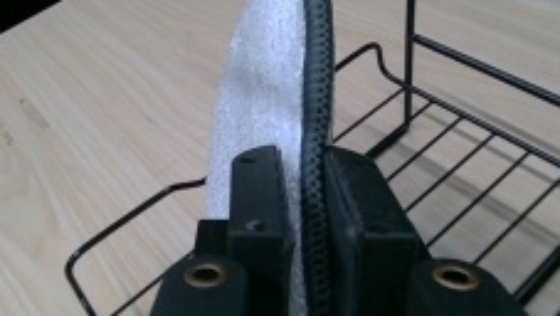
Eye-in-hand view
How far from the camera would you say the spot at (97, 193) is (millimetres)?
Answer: 318mm
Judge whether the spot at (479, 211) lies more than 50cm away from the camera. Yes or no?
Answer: no
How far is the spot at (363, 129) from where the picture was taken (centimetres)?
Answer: 31.8cm
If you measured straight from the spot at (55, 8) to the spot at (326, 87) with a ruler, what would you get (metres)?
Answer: 0.455m
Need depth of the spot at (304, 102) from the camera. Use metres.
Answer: 0.107m
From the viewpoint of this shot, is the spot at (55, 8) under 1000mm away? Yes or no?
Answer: yes
